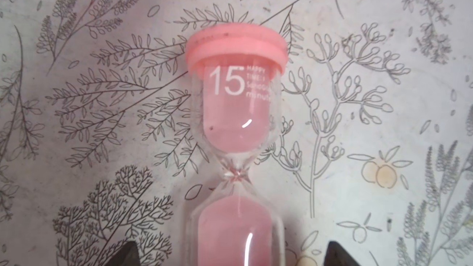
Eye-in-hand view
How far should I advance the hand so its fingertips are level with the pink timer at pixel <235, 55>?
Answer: Approx. 3.1 cm.
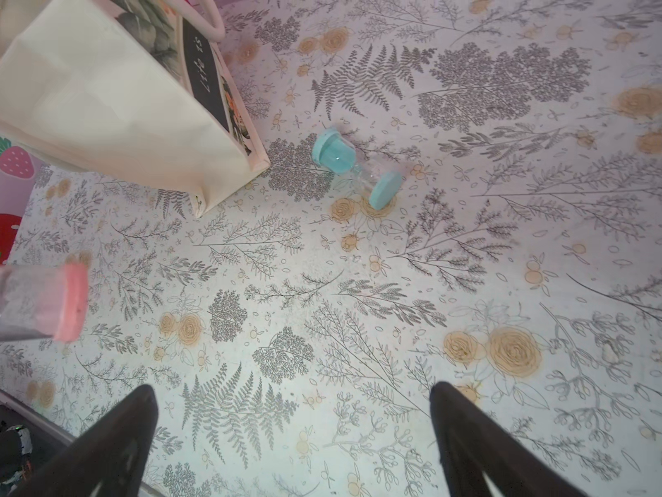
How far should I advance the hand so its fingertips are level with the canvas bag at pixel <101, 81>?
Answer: Approx. 18.8 cm.
